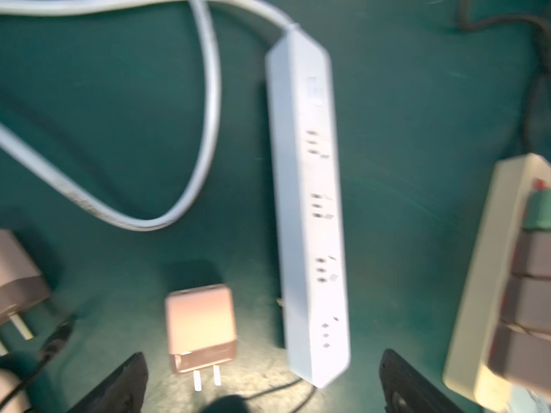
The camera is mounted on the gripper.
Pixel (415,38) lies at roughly 25.9 cm from the camera.
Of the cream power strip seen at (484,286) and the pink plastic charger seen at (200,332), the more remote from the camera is the cream power strip.
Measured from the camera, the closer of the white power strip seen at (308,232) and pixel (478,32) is the white power strip seen at (308,232).
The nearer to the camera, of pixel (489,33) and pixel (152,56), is pixel (152,56).
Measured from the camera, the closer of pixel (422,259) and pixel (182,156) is pixel (182,156).
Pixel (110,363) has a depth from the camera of 13.7 cm.
